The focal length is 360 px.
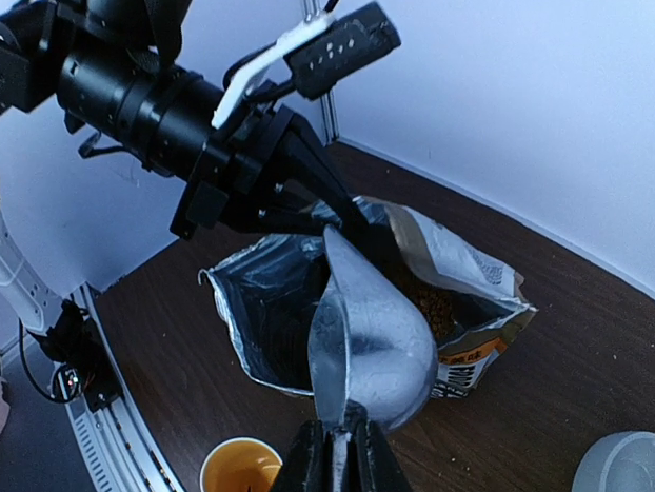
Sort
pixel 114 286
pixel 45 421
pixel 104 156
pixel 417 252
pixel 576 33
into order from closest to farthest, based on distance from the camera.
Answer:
pixel 417 252, pixel 576 33, pixel 45 421, pixel 104 156, pixel 114 286

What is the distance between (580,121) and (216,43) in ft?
2.27

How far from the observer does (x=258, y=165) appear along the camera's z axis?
15.3 centimetres

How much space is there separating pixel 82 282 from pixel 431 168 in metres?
0.82

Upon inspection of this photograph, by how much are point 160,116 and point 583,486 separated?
0.53m

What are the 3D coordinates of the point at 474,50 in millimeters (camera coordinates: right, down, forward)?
(253, -339, 518)

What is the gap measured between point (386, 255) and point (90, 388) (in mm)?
548

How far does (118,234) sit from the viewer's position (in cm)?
67.8

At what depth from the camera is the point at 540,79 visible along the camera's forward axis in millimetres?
458

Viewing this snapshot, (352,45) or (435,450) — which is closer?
(352,45)

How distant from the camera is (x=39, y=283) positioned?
0.39 metres

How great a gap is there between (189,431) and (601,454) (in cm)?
53.5

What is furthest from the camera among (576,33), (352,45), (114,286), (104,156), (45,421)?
(114,286)

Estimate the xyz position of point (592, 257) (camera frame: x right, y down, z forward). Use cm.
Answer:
(48.5, 2.2, 53.0)

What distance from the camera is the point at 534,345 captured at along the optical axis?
1.451ft

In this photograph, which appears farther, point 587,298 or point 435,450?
point 587,298

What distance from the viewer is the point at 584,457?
31.1 centimetres

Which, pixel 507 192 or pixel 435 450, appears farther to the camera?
pixel 507 192

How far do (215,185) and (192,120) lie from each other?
0.04m

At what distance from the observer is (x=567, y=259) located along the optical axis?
0.54 metres

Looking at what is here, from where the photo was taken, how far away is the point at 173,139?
0.17 m

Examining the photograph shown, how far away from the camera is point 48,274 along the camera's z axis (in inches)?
23.21

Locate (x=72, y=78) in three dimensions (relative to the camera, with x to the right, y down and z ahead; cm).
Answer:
(-14.0, -9.1, 14.6)
